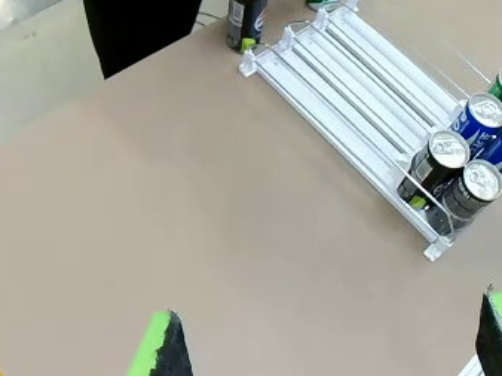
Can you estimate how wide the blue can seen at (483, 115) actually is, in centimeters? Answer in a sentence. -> The blue can seen at (483, 115) measures 6.4 centimeters across.
